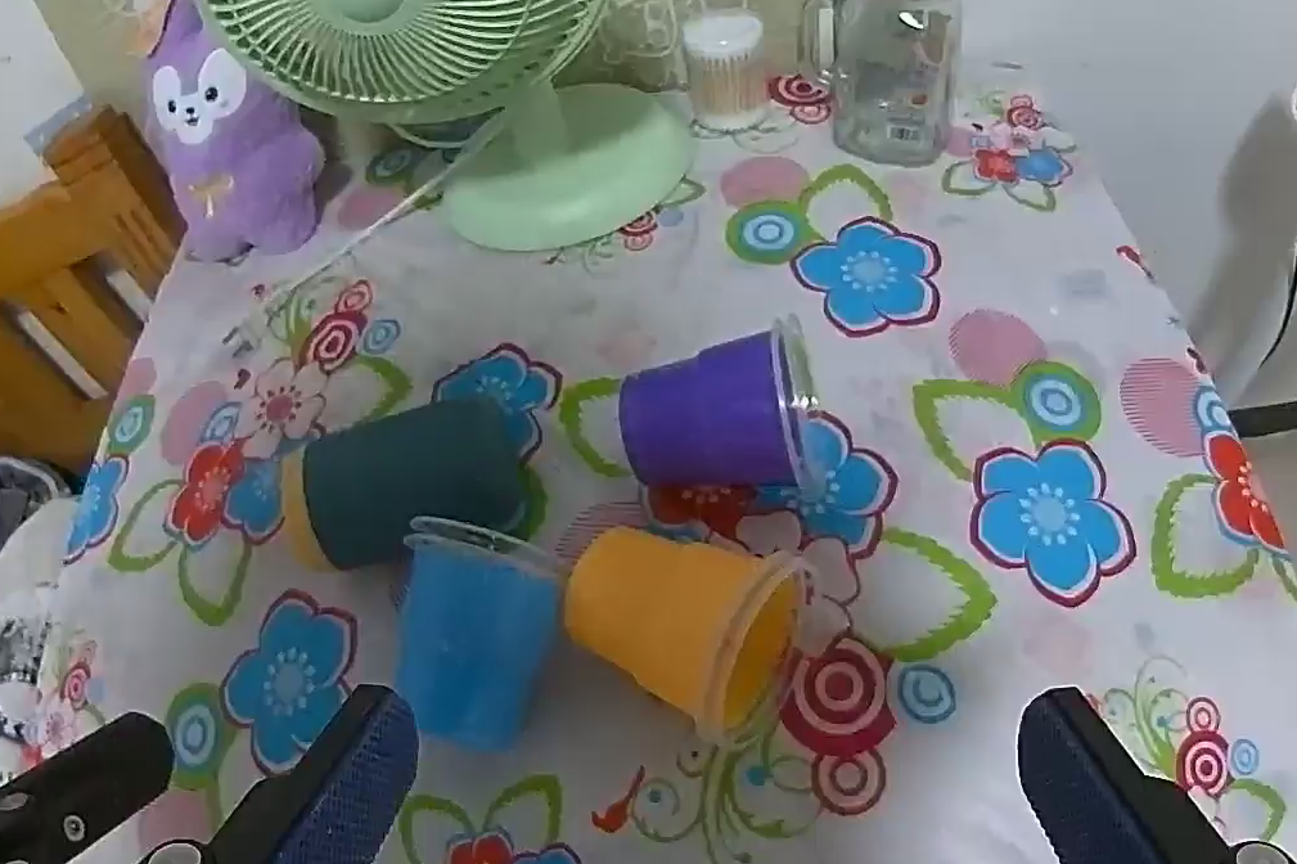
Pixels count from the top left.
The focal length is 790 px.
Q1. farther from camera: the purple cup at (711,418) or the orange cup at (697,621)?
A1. The purple cup

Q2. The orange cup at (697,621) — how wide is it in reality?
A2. 6.0 centimetres

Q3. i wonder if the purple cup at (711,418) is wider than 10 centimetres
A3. No

